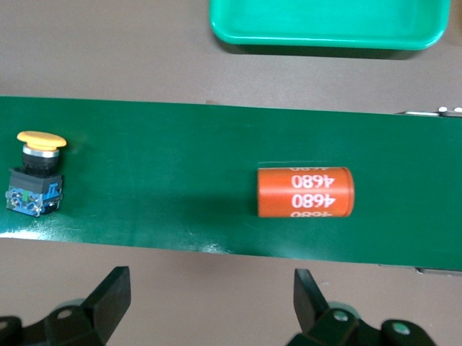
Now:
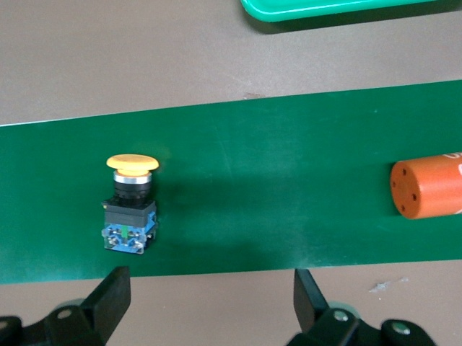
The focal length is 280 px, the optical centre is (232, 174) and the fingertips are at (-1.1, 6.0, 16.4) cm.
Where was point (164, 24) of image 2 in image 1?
[145, 31]
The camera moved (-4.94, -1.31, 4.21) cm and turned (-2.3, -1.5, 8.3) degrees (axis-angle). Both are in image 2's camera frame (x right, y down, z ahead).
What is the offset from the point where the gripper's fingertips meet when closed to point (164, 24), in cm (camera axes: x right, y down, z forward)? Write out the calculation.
Same point in image 1: (145, 31)
Lens distortion: small
With the camera's turn undone = (145, 31) rotated by (2.3, 1.5, -8.3) degrees = (131, 32)
Disparity in x = 131 - 164 = -33 px
Pixels from centre = 131 - 232 = -101 px
Depth = (focal length * move right - pixels from centre * move ahead) / disparity = (280 * (-4.94) - (-101) * 4.21) / (-33) = (-1383.2 - (-425.21)) / (-33) = -957.99 / (-33) = 29.0 cm
Right of the camera ~ -7.2 cm
Down from the camera ~ -15.8 cm
From the fingertips = (right, down, depth) - fingertips = (-7.2, -15.8, 29.0) - (-1.1, 6.0, 16.4) = (-6.1, -21.8, 12.6) cm
Would the fingertips close on that exact spot? no
